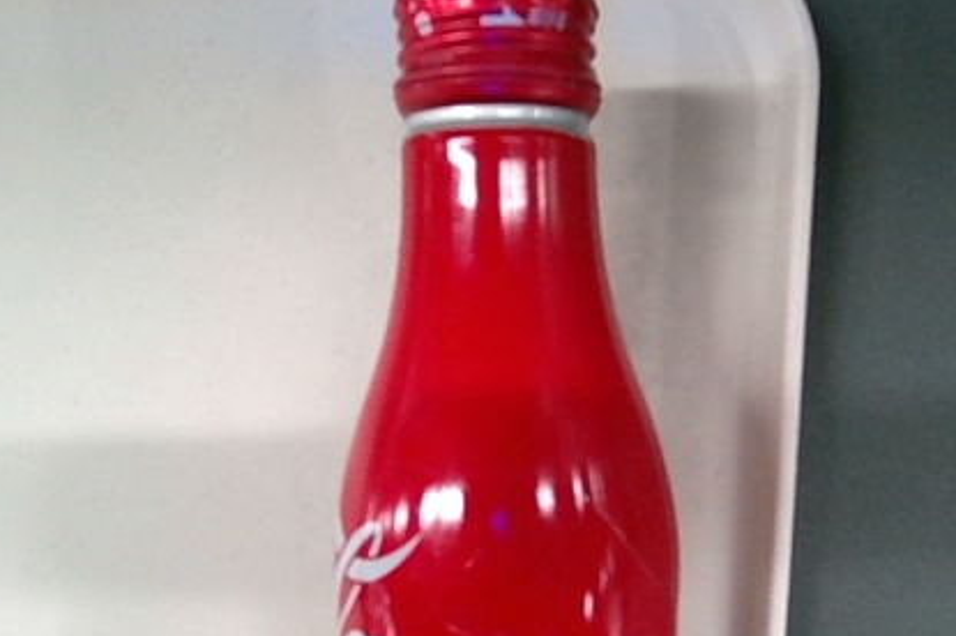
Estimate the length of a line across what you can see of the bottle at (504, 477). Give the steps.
Actual size ≈ 4.3 cm
Edges: (346, 477), (666, 477)
Size in pixels = 666 - 346 = 320 px
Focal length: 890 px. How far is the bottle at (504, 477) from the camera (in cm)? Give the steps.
Distance = focal length · actual size / size in pixels = 890 · 4.3 / 320 = 12.0 cm
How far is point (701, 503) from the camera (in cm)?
17.3
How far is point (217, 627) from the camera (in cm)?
18.7
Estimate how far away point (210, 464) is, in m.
0.184
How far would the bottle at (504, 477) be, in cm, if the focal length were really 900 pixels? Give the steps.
Distance = focal length · actual size / size in pixels = 900 · 4.3 / 320 = 12.1 cm
